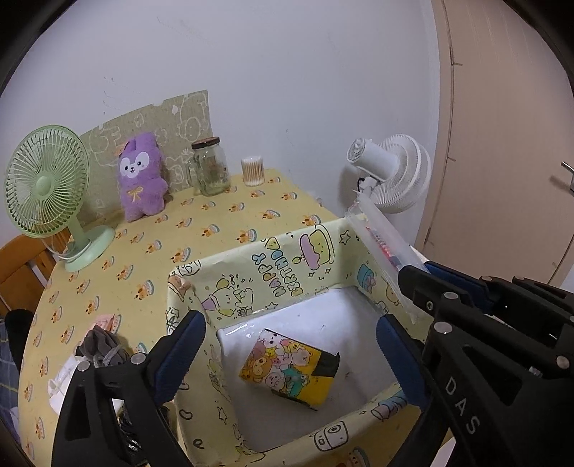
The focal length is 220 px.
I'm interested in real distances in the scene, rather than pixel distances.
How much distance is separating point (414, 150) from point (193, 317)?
2.388ft

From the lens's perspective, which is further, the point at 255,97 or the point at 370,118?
the point at 370,118

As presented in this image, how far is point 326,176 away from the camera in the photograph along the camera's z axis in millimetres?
781

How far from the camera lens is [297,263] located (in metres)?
0.205

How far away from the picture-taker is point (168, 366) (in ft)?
0.223

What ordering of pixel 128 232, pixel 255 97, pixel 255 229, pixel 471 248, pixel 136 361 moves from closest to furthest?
pixel 136 361 < pixel 255 229 < pixel 128 232 < pixel 255 97 < pixel 471 248

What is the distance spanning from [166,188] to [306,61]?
567mm

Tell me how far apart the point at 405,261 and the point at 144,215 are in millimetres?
591

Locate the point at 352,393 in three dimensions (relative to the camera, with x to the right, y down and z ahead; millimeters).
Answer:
(54, 123, 158)

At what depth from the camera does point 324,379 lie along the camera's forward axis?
14.8 centimetres

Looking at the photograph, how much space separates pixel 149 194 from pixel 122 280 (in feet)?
0.817

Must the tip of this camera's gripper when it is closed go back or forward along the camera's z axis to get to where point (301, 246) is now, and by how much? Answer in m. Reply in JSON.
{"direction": "forward", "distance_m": 0.067}

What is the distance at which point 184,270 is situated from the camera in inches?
6.41

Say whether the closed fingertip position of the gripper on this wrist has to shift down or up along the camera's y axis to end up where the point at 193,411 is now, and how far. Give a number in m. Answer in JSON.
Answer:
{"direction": "down", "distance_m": 0.051}

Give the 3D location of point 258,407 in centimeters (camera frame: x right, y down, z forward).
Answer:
(-2.6, 13.3, 15.3)

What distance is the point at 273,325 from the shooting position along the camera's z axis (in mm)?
219

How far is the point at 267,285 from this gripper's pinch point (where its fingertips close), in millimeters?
74

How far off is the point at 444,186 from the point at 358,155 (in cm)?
68.2

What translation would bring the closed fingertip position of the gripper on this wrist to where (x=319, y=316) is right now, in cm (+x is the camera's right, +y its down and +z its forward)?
(3.2, 3.3, 9.4)

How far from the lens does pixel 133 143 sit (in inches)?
16.70

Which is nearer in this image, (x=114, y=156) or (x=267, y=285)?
(x=267, y=285)

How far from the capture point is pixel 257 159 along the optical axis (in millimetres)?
523

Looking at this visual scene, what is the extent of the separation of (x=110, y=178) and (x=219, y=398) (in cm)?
65.8

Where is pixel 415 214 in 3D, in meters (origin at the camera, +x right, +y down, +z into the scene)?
(0.724, -0.212, 1.117)

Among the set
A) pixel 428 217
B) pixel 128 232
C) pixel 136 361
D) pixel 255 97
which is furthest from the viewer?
pixel 428 217

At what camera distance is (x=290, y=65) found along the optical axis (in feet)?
1.627

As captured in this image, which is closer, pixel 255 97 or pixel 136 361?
pixel 136 361
